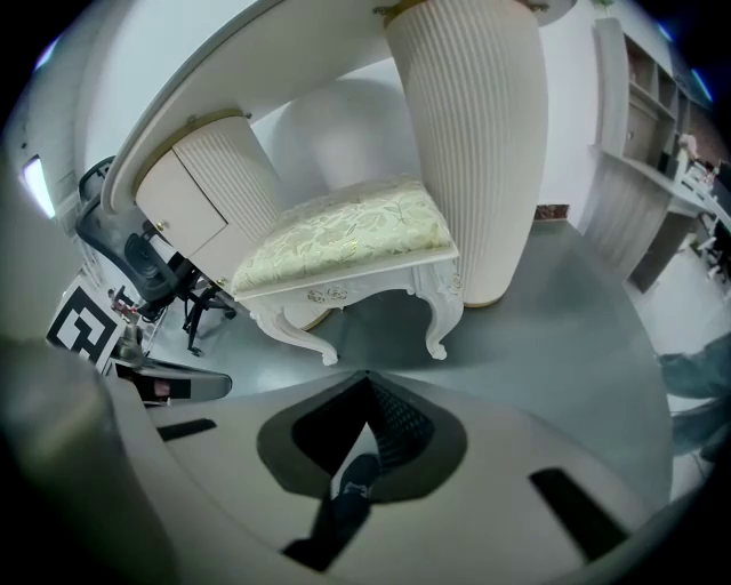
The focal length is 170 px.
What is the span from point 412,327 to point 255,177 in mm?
617

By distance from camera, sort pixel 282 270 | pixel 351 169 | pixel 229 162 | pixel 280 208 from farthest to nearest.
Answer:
1. pixel 351 169
2. pixel 280 208
3. pixel 229 162
4. pixel 282 270

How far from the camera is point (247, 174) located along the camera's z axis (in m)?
0.338

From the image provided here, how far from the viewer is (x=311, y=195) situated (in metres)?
0.742

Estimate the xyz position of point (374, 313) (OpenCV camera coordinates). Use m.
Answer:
(0.022, 0.086, 0.593)

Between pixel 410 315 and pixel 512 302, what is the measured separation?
33.4 cm

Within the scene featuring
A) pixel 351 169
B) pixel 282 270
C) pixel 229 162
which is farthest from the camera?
pixel 351 169

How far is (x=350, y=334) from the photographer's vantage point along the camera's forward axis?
0.572 metres

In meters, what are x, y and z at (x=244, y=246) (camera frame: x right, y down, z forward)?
(-0.337, -0.117, 0.409)

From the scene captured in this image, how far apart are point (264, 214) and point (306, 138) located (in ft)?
1.396

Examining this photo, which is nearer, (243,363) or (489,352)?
(489,352)

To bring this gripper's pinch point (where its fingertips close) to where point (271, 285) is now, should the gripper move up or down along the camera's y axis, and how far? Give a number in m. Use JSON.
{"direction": "up", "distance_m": 0.058}

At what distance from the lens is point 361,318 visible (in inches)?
23.56

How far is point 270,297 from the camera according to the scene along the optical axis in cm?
26.0

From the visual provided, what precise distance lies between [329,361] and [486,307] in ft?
1.686

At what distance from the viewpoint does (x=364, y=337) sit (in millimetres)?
546

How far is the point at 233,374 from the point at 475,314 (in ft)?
3.361

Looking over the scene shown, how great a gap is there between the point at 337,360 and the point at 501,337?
19.39 inches

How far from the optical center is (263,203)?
399 millimetres

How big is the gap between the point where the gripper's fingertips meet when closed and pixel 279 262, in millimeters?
178

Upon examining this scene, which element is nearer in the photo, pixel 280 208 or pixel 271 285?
pixel 271 285

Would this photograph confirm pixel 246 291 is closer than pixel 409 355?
Yes

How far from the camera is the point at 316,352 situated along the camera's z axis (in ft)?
1.897

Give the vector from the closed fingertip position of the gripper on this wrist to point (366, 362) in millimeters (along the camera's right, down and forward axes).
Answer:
(2, 169, 386)

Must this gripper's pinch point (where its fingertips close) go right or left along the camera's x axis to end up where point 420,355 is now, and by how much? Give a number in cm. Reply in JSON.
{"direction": "right", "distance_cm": 15.6}

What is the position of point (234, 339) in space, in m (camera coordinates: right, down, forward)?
(-0.714, 0.275, 0.772)

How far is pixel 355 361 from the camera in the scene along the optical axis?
0.504 metres
